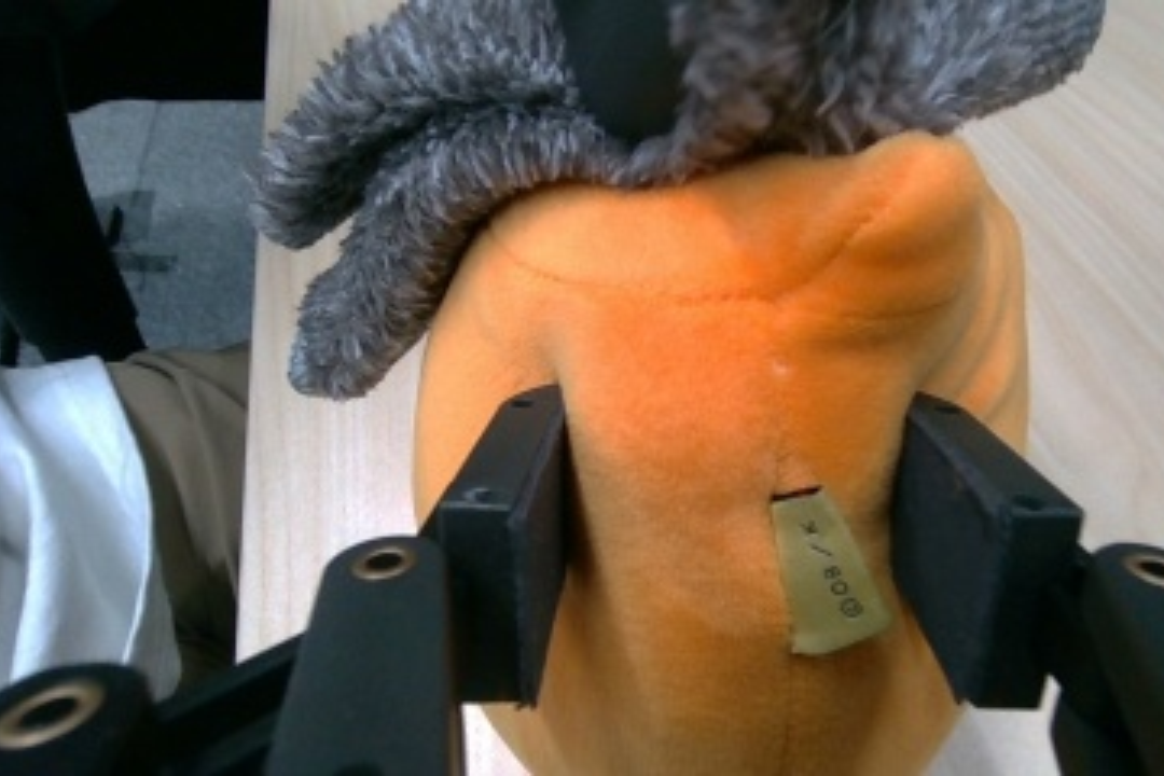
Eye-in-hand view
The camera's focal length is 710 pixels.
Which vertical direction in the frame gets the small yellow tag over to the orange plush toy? up
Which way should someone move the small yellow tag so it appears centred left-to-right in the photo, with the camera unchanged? left
